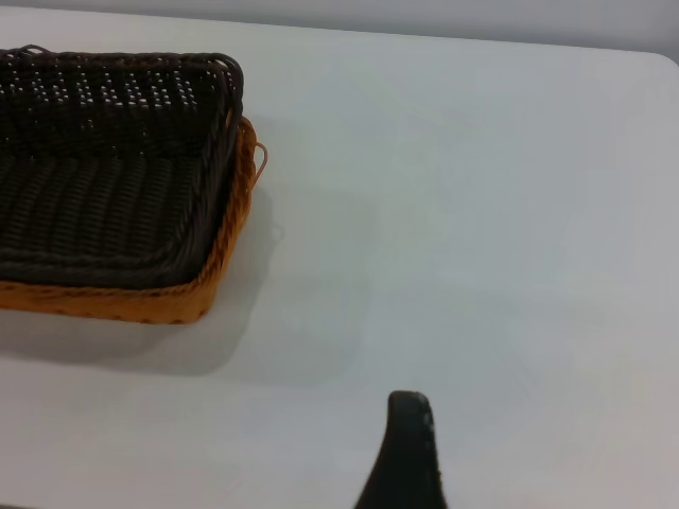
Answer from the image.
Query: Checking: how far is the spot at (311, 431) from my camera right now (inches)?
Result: 18.5 in
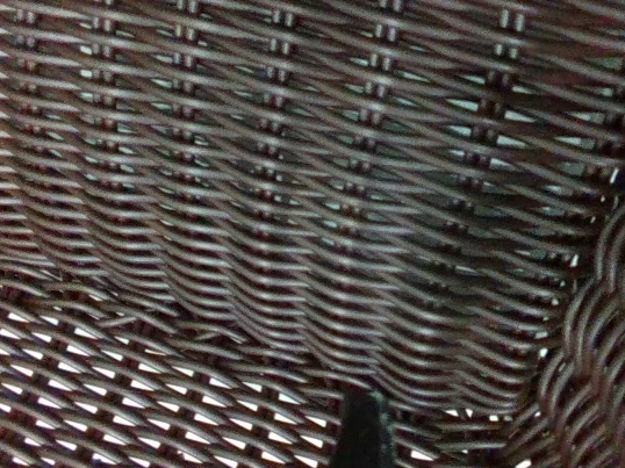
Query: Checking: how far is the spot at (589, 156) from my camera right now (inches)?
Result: 6.8 in
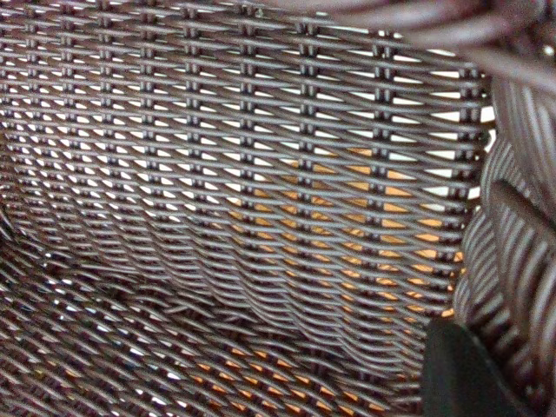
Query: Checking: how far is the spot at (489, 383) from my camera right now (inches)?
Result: 3.8 in
